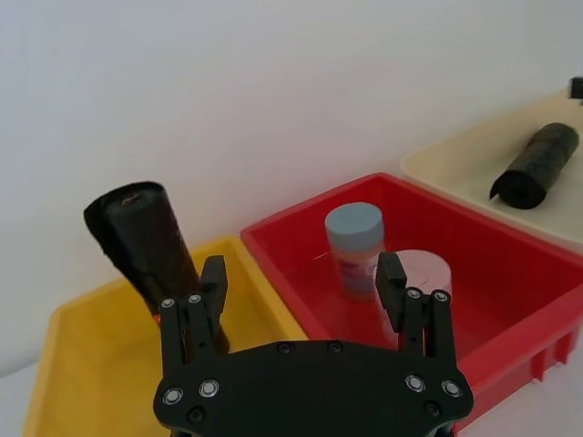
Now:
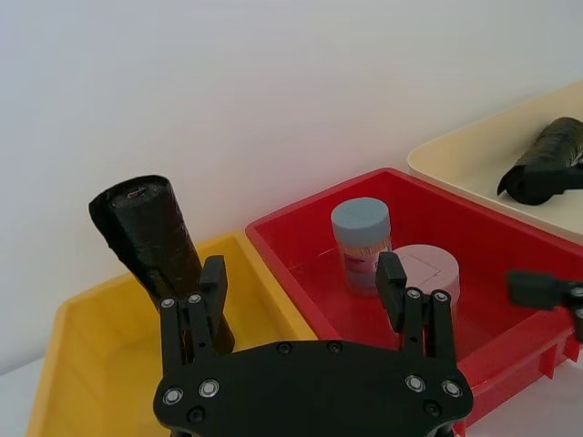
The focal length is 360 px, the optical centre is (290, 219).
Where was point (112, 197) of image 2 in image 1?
[107, 203]
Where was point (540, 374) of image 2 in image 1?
[531, 377]
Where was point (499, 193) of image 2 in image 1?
[491, 197]
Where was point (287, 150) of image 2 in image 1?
[281, 156]
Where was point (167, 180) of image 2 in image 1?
[162, 187]
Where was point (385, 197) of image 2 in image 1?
[379, 201]
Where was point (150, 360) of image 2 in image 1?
[145, 366]
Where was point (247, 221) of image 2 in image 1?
[241, 226]
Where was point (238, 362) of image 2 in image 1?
on the gripper
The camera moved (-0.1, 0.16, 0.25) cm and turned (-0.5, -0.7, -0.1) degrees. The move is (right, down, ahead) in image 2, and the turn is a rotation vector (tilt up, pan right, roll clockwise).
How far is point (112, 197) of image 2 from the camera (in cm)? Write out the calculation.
In image 1: (107, 203)
Lens distortion: small
With the camera's turn undone = (107, 203) rotated by (0.5, 0.7, 0.1) degrees = (112, 200)
Shift in y = 200 - 197 = 3 px, too small to triangulate
Estimated depth: about 24.2 cm
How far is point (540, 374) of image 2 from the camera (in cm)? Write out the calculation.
In image 1: (531, 377)
Lens distortion: small
With the camera's turn undone = (531, 377) rotated by (0.5, 0.7, 0.1) degrees = (536, 375)
Shift in x = 536 - 540 = -4 px, too small to triangulate
Estimated depth: about 23.0 cm
